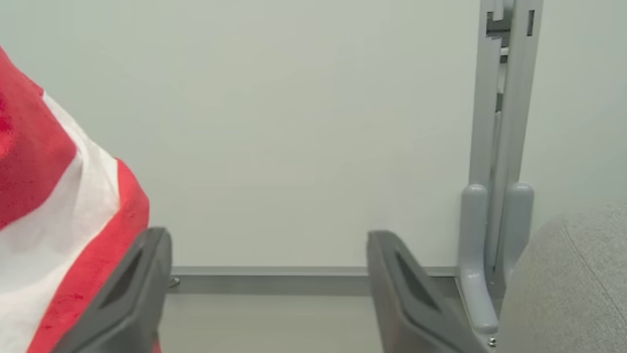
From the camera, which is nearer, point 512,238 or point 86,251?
point 86,251

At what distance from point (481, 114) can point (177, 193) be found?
0.52 meters

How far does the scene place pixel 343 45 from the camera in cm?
76.0

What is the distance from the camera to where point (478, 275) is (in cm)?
84.3

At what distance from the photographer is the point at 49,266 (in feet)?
0.54

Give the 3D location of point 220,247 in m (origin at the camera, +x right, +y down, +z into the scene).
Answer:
(-0.176, 0.136, 0.911)

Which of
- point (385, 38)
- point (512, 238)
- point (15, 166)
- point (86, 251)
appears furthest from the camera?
point (512, 238)

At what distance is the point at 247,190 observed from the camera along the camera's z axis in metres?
0.86

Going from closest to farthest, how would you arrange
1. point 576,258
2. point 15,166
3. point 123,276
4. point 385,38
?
point 123,276 < point 15,166 < point 576,258 < point 385,38

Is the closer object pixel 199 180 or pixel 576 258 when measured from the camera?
pixel 576 258

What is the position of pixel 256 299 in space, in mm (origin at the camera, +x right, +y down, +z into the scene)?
(-112, 242, 951)

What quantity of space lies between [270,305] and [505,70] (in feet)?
1.85

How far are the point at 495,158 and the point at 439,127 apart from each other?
0.339ft

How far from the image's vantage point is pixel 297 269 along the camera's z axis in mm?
912

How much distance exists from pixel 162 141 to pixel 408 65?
42.1 cm

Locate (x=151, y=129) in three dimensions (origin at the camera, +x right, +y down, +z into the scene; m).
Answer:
(-0.281, -0.081, 0.830)

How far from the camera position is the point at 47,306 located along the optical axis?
0.16m

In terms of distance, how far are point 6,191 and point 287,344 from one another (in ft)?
2.41

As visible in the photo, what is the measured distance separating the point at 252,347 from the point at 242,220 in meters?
0.22

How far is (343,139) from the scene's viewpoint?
32.05 inches

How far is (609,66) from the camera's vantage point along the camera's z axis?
29.29 inches

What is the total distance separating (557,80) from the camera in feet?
2.48

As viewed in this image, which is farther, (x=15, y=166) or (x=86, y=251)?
(x=86, y=251)
